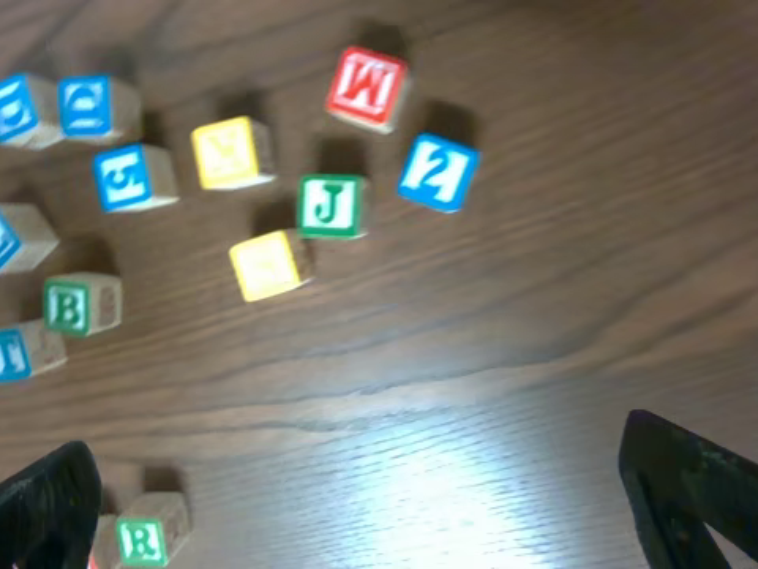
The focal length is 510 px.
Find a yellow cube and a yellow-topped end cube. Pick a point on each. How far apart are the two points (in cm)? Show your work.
Yellow cube: pixel (229, 141), depth ≈ 25.6 cm
Yellow-topped end cube: pixel (269, 274), depth ≈ 26.2 cm
Gap across the image ≈ 6.9 cm
Depth gap = 26.2 − 25.6 = 0.6 cm
Straight-line distance = √(gap across the image² + depth gap²) = √(6.9² + 0.6²) = 6.9 cm
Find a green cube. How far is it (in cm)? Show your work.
Position in the image: (332, 192)
Edge pixels: (298, 205), (362, 207)
Size in the image = √((362 − 298)² + (207 − 205)²) = 64 px
Actual size ≈ 3.1 cm
Depth = focal length × actual size ÷ size in the image = 510 × 3.1 ÷ 64 = 24.7 cm
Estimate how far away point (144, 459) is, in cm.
32.8
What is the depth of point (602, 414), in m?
0.266
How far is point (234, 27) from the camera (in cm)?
27.9
